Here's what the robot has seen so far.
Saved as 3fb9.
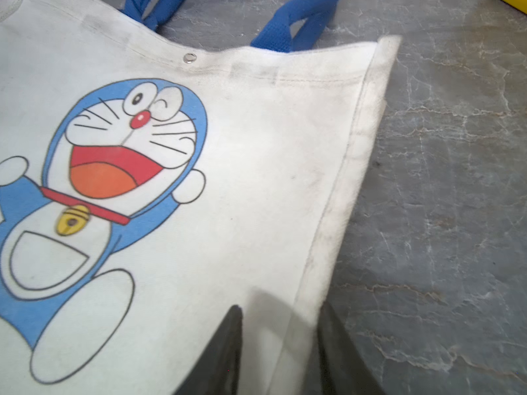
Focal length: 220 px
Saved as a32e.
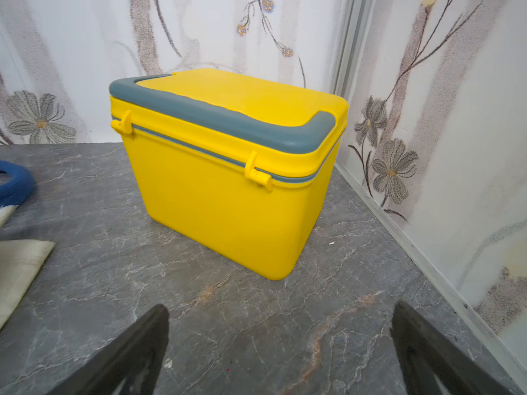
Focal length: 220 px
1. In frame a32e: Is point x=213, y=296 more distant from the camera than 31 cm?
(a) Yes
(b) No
b
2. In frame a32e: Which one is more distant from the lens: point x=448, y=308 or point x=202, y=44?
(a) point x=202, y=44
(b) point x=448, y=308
a
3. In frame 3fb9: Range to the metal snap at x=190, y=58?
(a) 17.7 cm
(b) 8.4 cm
a
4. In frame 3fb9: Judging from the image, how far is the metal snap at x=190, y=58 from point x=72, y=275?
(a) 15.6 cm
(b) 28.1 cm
a
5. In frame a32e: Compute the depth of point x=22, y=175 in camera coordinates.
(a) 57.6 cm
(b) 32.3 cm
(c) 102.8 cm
b
